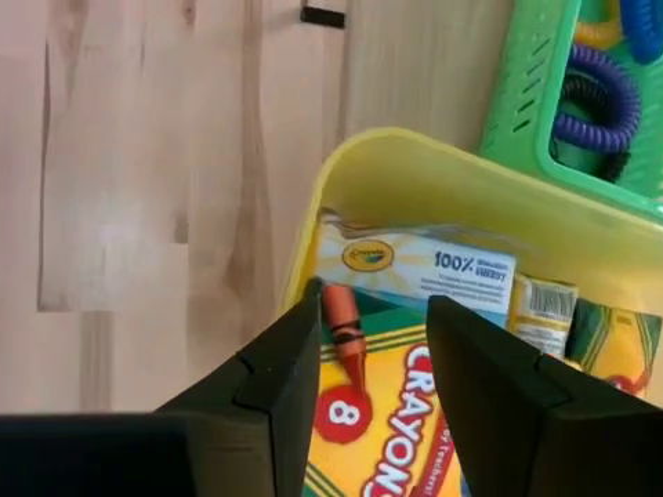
depth to pixel (569, 390): 2.5 inches
closer: pixel (120, 384) or pixel (452, 336): pixel (452, 336)
pixel (263, 294) depth value: 12.3 inches
line length pixel (149, 181) to pixel (267, 394): 10.4 inches
spatial distance pixel (569, 390) to pixel (120, 384): 11.4 inches
